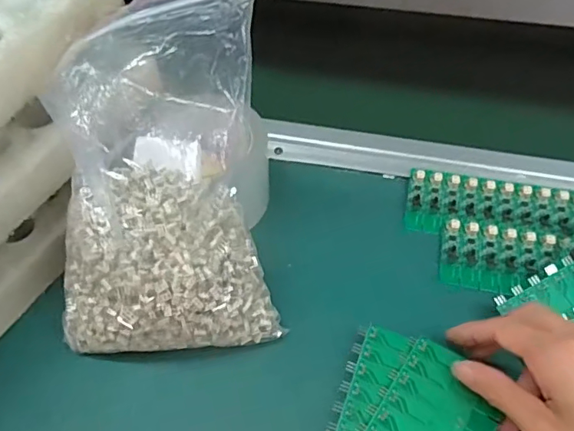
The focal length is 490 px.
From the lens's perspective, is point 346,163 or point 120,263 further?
point 346,163

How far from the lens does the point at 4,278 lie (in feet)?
1.064

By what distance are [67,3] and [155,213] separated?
142 millimetres

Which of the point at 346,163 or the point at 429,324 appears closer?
the point at 429,324

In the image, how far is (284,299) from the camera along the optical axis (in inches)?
14.06

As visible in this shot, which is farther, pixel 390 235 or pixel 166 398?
pixel 390 235

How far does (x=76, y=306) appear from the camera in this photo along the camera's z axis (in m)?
0.304

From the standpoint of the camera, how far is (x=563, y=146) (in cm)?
49.6

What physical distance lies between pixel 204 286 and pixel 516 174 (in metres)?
0.294

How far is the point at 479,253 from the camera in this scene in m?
0.377

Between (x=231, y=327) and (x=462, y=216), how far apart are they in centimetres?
20.6

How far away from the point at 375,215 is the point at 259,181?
100 mm

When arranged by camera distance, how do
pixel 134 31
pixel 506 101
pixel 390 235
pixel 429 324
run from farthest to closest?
1. pixel 506 101
2. pixel 390 235
3. pixel 429 324
4. pixel 134 31

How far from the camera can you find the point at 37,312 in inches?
13.56

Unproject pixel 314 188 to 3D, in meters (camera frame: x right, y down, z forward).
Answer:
(0.022, -0.021, 0.427)

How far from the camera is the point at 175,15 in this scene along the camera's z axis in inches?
10.91

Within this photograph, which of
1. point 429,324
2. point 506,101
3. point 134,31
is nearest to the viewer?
point 134,31

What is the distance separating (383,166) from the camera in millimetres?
442

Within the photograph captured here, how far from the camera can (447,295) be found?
14.23 inches

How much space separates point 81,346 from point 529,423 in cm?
26.9

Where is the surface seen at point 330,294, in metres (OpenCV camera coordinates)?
(0.032, 0.060, 0.365)

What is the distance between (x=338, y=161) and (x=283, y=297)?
148mm

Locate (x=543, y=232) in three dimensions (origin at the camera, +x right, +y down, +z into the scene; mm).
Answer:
(196, 15, 392)
